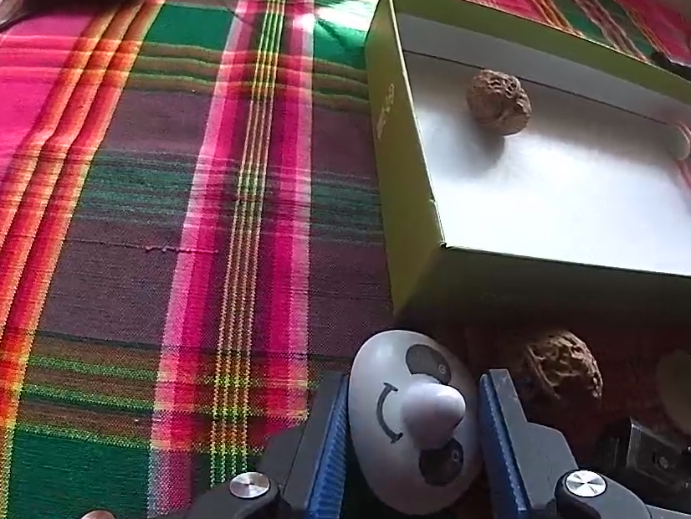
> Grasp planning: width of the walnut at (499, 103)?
2.7cm
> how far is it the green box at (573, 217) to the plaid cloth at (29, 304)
19.5cm
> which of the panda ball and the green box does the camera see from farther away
the green box
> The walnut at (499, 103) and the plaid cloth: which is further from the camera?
the walnut
